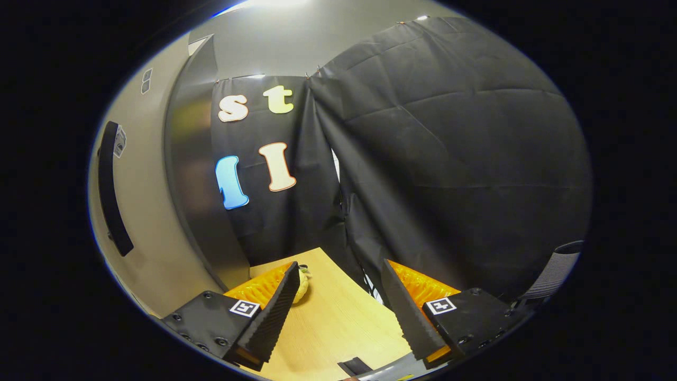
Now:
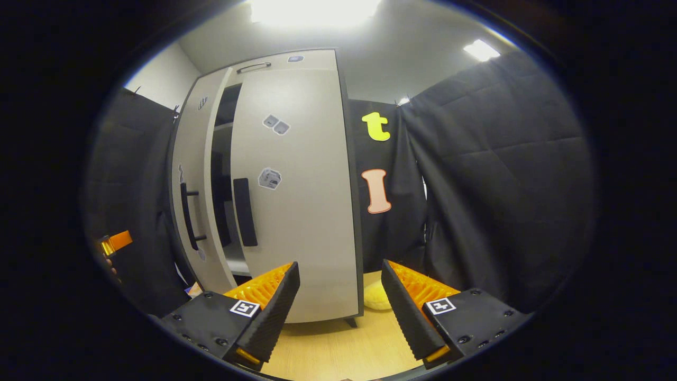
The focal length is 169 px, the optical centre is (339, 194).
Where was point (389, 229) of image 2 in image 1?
[298, 207]
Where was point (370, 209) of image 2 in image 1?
[271, 187]
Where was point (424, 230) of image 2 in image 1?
[340, 204]
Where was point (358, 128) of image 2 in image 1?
[258, 103]
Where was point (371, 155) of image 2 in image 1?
[270, 129]
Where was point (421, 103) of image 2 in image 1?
[329, 71]
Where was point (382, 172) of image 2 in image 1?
[281, 146]
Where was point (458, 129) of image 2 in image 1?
[363, 89]
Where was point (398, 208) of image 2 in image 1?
[304, 182]
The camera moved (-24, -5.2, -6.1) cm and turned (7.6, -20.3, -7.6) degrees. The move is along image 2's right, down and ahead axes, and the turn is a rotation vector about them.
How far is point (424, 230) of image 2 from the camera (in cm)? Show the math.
Match in image 1: (340, 204)
Lens distortion: too large to triangulate
Depth: about 104.8 cm
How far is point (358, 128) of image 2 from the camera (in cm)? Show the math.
Match in image 1: (258, 103)
Lens distortion: too large to triangulate
Depth: about 112.6 cm
